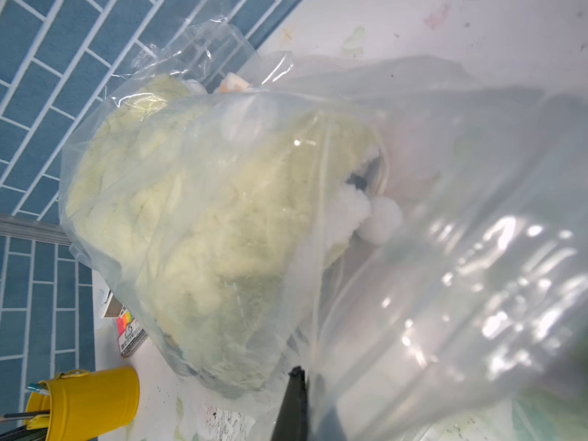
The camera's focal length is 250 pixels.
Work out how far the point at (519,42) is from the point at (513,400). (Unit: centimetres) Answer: 30.5 centimetres
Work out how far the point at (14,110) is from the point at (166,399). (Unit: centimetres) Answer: 48.1 centimetres
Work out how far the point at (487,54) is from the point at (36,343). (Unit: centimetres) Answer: 85.9 centimetres
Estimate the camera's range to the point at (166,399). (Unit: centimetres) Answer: 38.4 centimetres
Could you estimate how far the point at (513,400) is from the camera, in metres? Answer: 0.183 metres
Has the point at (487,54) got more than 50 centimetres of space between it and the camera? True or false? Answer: False
